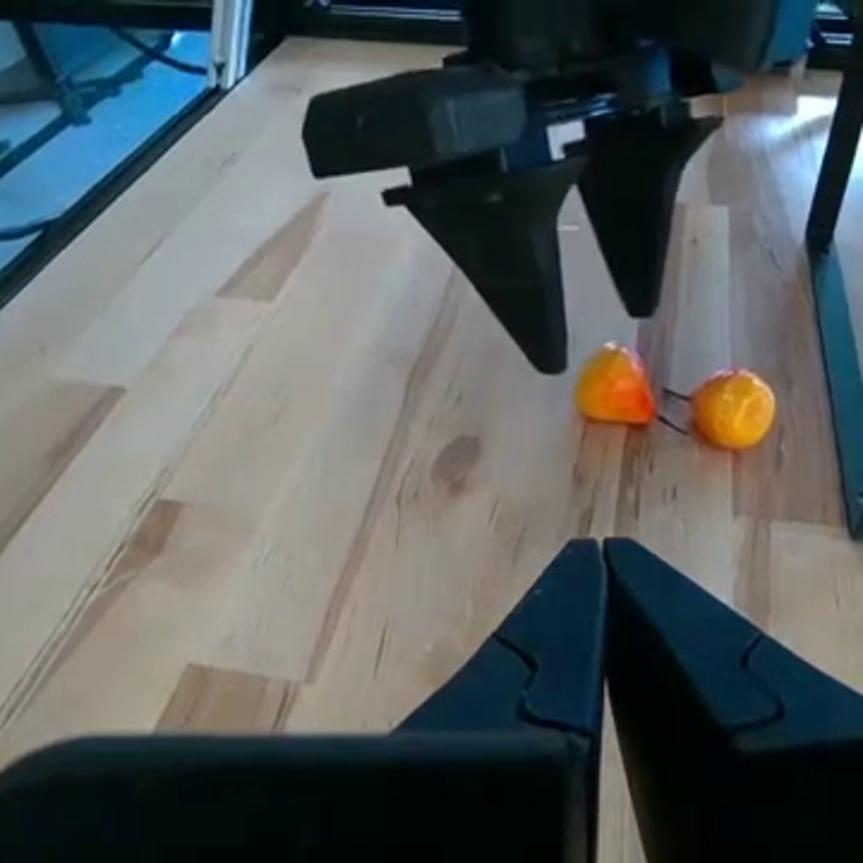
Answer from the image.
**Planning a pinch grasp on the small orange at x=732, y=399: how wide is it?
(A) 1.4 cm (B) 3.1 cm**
(B) 3.1 cm

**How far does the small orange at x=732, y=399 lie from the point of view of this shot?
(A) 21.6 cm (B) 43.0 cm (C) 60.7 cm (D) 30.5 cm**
(D) 30.5 cm

